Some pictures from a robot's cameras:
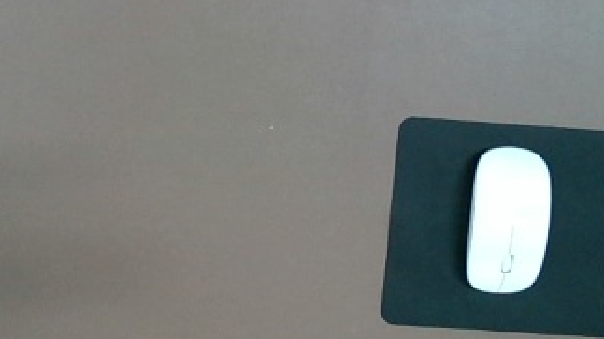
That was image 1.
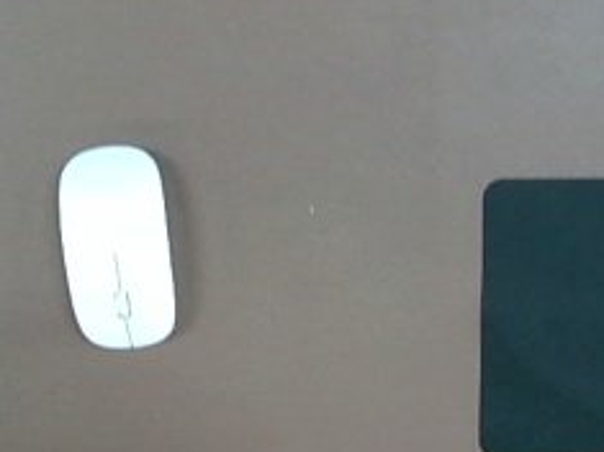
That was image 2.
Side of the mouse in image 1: right.
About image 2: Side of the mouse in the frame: left.
